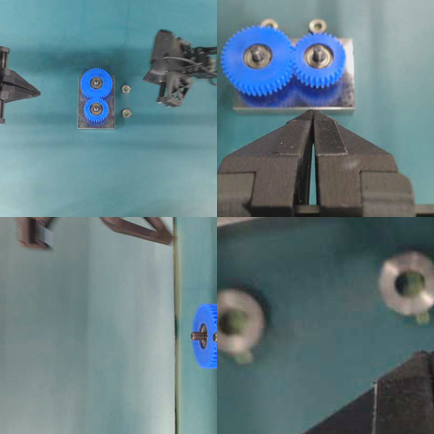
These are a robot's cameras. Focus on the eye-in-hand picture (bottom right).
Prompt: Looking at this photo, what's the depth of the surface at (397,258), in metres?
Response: The camera is 0.271 m from the surface at (397,258).

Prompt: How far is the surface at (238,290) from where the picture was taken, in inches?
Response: It's about 11.0 in away.

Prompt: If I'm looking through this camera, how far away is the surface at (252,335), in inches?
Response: I'd say 10.8 in.

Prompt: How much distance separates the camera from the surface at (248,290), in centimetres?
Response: Looks like 27.9 cm.

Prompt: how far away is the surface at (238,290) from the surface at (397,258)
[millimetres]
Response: Estimated: 64 mm.

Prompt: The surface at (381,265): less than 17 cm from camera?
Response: no

